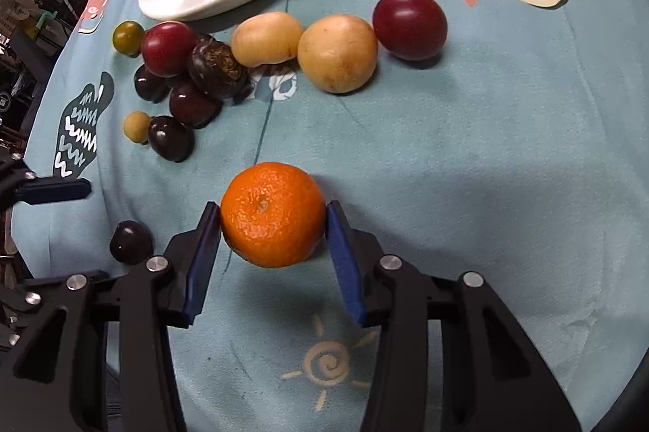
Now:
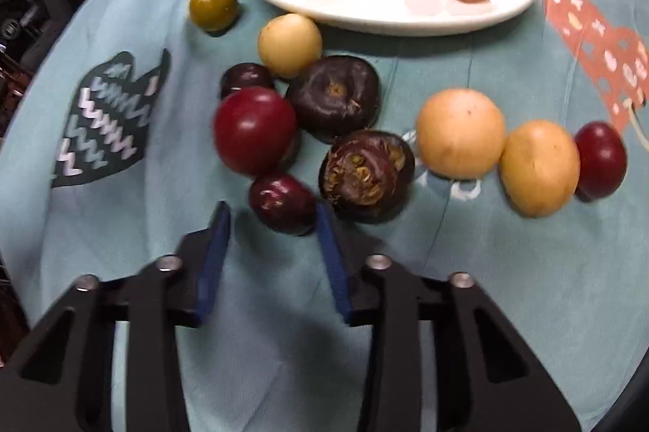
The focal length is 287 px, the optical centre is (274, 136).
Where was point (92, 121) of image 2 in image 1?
[75, 137]
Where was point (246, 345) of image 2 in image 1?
[160, 241]
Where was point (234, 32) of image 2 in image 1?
hidden
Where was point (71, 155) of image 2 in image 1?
[63, 163]
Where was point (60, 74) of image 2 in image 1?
[50, 116]
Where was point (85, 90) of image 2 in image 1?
[67, 118]
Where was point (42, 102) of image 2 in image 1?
[40, 141]
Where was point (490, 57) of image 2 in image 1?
out of view
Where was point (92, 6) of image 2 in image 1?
[63, 59]
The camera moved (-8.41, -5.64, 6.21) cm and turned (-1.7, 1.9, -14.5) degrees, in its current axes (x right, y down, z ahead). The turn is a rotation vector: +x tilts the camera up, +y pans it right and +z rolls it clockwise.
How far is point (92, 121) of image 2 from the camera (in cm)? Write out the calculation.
Same point in image 1: (75, 137)
Lens distortion: too large to triangulate
Depth: about 21.8 cm
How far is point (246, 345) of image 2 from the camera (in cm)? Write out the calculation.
Same point in image 1: (160, 241)
Lens distortion: too large to triangulate
Depth: about 11.0 cm
